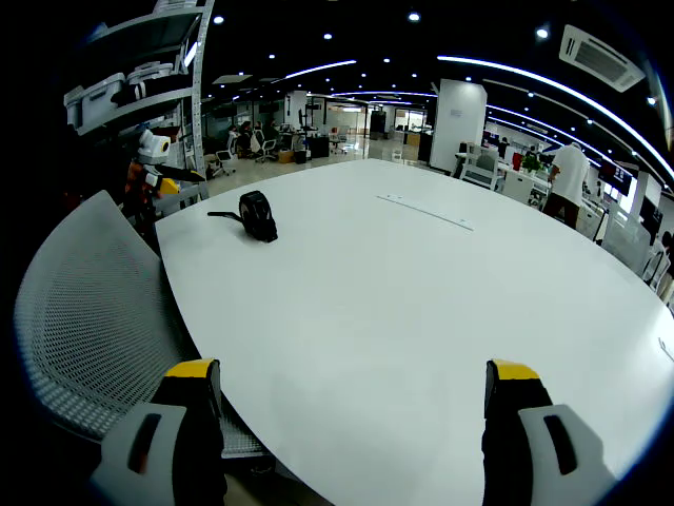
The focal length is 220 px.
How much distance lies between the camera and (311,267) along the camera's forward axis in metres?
0.364

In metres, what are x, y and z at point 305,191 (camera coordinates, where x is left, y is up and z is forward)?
(0.125, 0.215, 0.683)

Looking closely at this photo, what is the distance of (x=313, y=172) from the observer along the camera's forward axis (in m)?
0.909

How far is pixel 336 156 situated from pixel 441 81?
3.512 meters

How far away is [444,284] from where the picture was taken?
33.9cm

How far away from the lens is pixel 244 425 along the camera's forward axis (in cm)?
15.6

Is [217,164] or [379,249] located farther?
[217,164]

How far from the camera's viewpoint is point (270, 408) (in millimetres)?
174

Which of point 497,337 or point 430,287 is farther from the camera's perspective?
point 430,287

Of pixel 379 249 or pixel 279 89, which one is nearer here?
pixel 379 249

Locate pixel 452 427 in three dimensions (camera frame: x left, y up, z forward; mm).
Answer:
(-106, -167, 156)

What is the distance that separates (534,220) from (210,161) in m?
4.869

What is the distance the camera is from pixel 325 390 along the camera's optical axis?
0.196 m

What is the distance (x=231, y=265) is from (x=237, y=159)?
18.738 ft

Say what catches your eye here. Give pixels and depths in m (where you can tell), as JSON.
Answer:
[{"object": "tape measure", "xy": [258, 214], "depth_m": 0.400}, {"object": "grey mesh chair", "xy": [85, 317]}]

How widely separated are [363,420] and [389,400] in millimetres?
34

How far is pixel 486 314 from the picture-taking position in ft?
0.922

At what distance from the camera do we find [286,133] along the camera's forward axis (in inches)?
175.89
